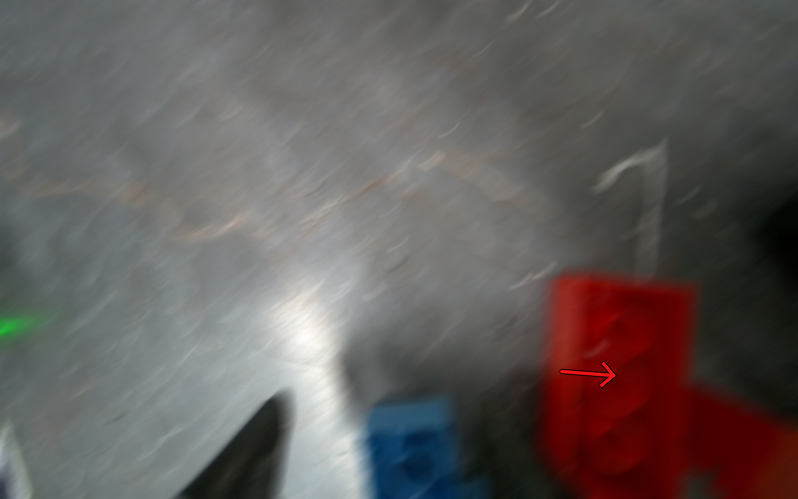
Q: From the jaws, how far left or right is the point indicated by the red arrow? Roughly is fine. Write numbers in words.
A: right: eight centimetres
